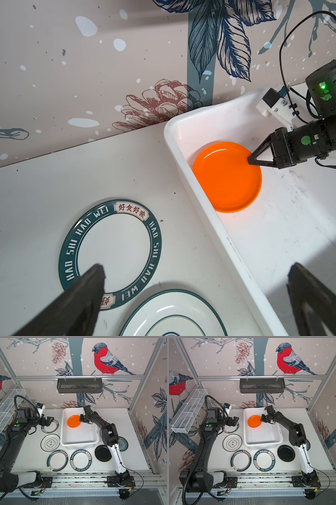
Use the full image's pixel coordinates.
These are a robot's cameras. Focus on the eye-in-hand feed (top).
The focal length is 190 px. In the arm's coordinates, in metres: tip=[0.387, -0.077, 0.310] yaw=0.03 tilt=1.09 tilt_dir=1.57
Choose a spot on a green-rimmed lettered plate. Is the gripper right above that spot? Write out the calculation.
Green-rimmed lettered plate: at (109, 252)
Spot straight below the gripper: (183, 299)
Error right in the picture ≈ -0.146 m
Error up in the picture ≈ 0.070 m
Picture right, in the arm's axes = (cos(yaw), sin(yaw)) = (cos(0.03), sin(0.03)) = (1.000, 0.030)
Picture up, in the arm's axes = (-sin(yaw), cos(yaw)) = (-0.030, 1.000)
Move = error right · picture right + error up · picture up = -0.146 · (1.000, 0.030) + 0.070 · (-0.030, 1.000) = (-0.148, 0.066) m
Target = tip + move = (0.387, -0.077) + (-0.148, 0.066) = (0.239, -0.011) m
Distance to move = √((-0.148)² + 0.066²) = 0.162 m
Lined up (within 0.02 m)? 0.162 ≥ 0.02, so no
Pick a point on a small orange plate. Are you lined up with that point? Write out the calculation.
Small orange plate: at (228, 180)
Spot straight below the gripper: (183, 299)
Error right in the picture ≈ 0.091 m
Error up in the picture ≈ 0.205 m
Picture right, in the arm's axes = (cos(yaw), sin(yaw)) = (cos(0.03), sin(0.03)) = (1.000, 0.030)
Picture up, in the arm's axes = (-sin(yaw), cos(yaw)) = (-0.030, 1.000)
Move = error right · picture right + error up · picture up = 0.091 · (1.000, 0.030) + 0.205 · (-0.030, 1.000) = (0.085, 0.208) m
Target = tip + move = (0.387, -0.077) + (0.085, 0.208) = (0.472, 0.131) m
Distance to move = √(0.085² + 0.208²) = 0.225 m
Lined up (within 0.02 m)? 0.225 ≥ 0.02, so no
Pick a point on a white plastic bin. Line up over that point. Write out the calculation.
White plastic bin: at (320, 232)
Spot straight below the gripper: (183, 299)
Error right in the picture ≈ 0.294 m
Error up in the picture ≈ 0.112 m
Picture right, in the arm's axes = (cos(yaw), sin(yaw)) = (cos(0.03), sin(0.03)) = (1.000, 0.030)
Picture up, in the arm's axes = (-sin(yaw), cos(yaw)) = (-0.030, 1.000)
Move = error right · picture right + error up · picture up = 0.294 · (1.000, 0.030) + 0.112 · (-0.030, 1.000) = (0.291, 0.121) m
Target = tip + move = (0.387, -0.077) + (0.291, 0.121) = (0.678, 0.044) m
Distance to move = √(0.291² + 0.121²) = 0.315 m
Lined up before the move (within 0.02 m)? 0.315 ≥ 0.02, so no
